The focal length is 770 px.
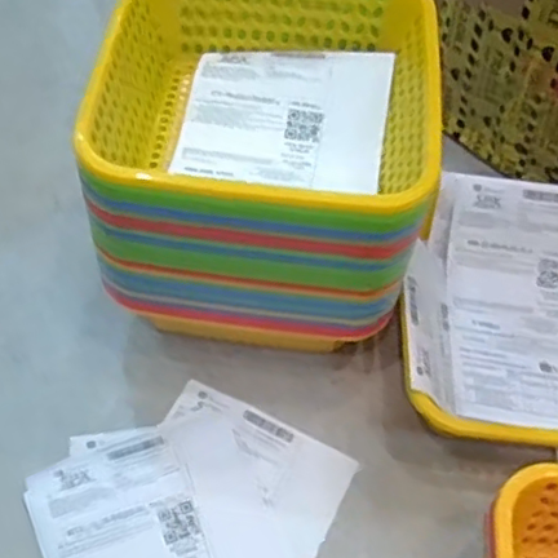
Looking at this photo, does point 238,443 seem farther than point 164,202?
Yes

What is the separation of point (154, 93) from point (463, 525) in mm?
392

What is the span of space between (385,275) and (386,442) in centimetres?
16.5

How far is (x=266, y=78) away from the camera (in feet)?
1.912

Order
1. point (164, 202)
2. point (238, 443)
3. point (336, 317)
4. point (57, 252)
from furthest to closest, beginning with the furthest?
1. point (57, 252)
2. point (238, 443)
3. point (336, 317)
4. point (164, 202)

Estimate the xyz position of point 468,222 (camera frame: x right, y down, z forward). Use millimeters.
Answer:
(158, -47, 649)

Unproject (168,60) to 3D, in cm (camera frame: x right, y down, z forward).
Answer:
(-8.8, -17.4, 60.3)

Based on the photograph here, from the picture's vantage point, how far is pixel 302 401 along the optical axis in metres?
0.631

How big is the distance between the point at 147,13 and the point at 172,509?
365 mm

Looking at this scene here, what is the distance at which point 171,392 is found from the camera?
620 mm

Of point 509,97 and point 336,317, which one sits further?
point 509,97

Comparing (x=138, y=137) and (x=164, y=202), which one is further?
(x=138, y=137)

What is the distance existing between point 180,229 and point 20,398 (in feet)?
0.733

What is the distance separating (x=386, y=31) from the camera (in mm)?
582

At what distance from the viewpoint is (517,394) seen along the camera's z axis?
1.973 ft

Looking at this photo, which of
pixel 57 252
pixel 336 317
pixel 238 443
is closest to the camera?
pixel 336 317

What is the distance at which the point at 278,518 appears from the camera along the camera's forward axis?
0.566 metres

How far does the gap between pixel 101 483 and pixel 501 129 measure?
475 millimetres

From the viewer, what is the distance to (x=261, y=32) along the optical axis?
1.968ft

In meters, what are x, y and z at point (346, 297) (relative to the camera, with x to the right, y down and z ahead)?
(0.046, 0.012, 0.523)

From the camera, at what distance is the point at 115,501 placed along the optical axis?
22.02 inches

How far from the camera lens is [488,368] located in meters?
0.611

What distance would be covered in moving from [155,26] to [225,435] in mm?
318
